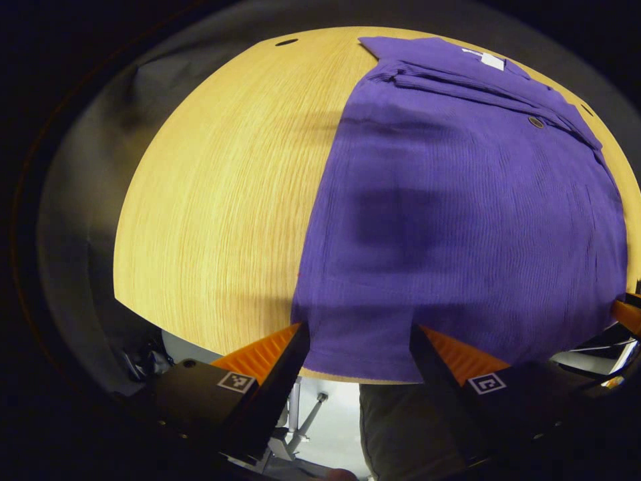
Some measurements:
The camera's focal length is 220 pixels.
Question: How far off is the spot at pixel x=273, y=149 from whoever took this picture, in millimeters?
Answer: I'd estimate 187 mm.

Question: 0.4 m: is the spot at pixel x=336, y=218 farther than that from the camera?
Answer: no

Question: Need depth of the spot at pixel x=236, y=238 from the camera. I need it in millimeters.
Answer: Roughly 178 mm.

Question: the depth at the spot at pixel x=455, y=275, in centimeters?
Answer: Estimated at 12.5 cm.

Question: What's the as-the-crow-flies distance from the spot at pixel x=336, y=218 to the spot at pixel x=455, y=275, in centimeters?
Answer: It's about 10.0 cm.

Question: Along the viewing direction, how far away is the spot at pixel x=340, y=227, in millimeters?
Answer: Roughly 156 mm from the viewpoint.

